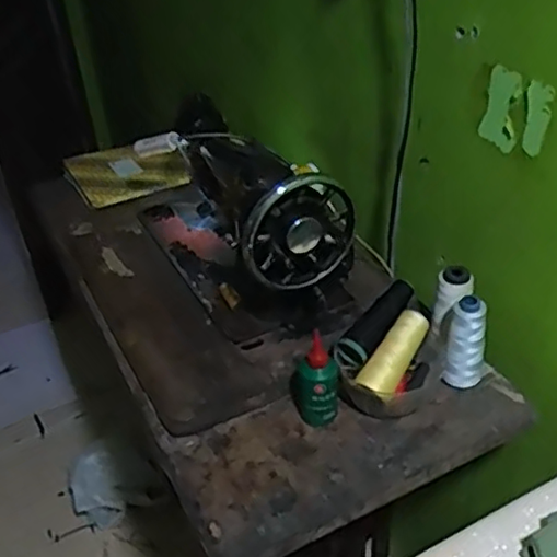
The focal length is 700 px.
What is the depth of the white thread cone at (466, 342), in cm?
78.6
